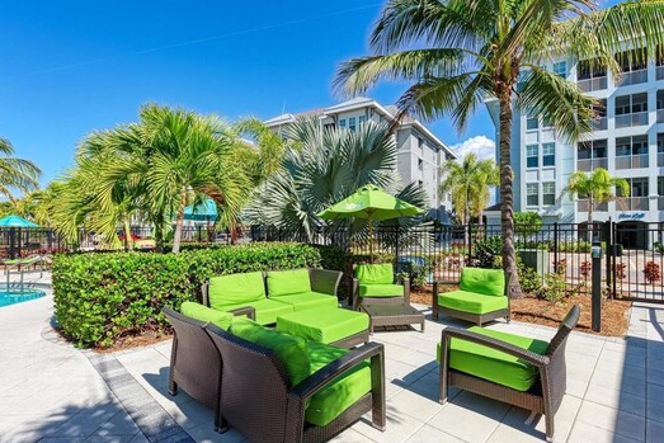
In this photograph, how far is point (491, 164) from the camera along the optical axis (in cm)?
2691

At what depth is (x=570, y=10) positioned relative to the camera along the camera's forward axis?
4809 mm

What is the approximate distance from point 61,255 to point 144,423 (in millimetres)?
3995

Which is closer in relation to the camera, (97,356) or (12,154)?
(97,356)

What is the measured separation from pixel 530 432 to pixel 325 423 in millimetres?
1718

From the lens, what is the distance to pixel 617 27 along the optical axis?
492 centimetres

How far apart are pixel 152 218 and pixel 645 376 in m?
7.55

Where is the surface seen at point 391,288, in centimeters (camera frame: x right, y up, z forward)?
(111, -122, 589)

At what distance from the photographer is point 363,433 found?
2.70 metres

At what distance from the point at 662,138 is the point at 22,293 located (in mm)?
32347

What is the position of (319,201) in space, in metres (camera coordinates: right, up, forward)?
(-0.27, 0.50, 8.09)

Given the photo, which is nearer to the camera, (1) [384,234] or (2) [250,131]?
(1) [384,234]

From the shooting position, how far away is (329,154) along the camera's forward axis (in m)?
8.04

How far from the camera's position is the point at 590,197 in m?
19.4

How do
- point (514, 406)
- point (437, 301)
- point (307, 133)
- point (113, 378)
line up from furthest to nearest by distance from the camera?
point (307, 133) > point (437, 301) > point (113, 378) > point (514, 406)

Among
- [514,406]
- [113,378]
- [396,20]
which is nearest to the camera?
[514,406]

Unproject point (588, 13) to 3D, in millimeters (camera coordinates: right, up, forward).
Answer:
(4215, 3416, 5091)

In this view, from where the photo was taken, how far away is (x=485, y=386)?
2.84m

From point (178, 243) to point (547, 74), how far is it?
8108mm

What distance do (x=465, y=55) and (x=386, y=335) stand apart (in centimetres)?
605

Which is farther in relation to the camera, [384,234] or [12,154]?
[12,154]

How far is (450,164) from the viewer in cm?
2795

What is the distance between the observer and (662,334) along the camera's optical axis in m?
4.66
